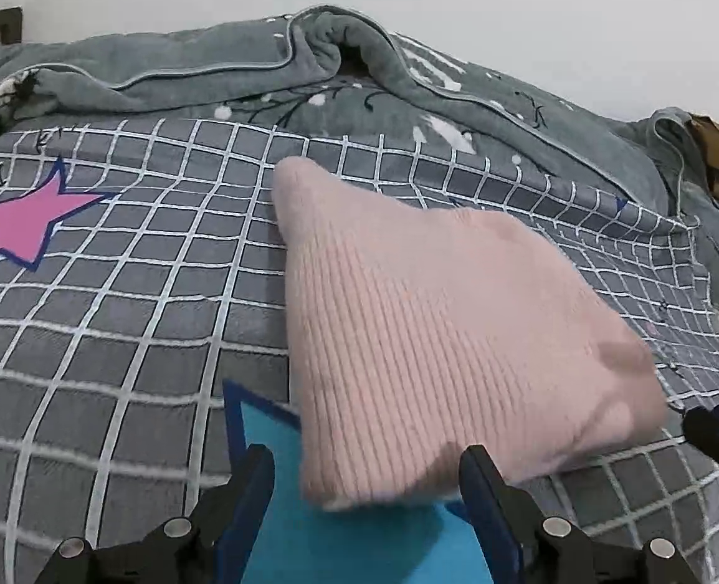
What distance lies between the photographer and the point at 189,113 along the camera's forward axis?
38.0cm

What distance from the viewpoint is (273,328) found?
212 millimetres

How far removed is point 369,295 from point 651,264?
0.587 m

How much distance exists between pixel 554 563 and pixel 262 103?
476 millimetres

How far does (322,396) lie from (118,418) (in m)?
0.098

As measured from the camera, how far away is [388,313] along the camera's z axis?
0.492 feet

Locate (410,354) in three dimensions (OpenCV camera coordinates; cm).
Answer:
(1.9, 2.2, 13.7)

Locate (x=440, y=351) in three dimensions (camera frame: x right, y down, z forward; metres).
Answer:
(0.030, 0.022, 0.138)

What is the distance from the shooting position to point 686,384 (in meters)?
0.249

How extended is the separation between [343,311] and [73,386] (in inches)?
5.36

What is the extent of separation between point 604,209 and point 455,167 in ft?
0.734

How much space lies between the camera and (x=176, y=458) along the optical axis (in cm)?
13.4

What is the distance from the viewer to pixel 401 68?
0.428 m

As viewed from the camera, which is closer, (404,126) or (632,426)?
(632,426)

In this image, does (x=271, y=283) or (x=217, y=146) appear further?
(x=217, y=146)

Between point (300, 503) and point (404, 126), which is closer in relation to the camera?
point (300, 503)

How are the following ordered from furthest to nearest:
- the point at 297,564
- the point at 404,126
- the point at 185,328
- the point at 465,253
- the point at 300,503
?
the point at 404,126, the point at 465,253, the point at 185,328, the point at 300,503, the point at 297,564

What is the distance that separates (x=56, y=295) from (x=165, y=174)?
0.672 feet

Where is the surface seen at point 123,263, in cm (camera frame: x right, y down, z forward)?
(-16.3, -2.6, 23.2)

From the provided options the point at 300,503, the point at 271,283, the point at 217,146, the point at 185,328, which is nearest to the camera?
the point at 300,503

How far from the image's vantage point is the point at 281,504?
12.9 cm

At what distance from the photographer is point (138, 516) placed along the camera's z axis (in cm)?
10.9

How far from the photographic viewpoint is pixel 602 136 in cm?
52.3
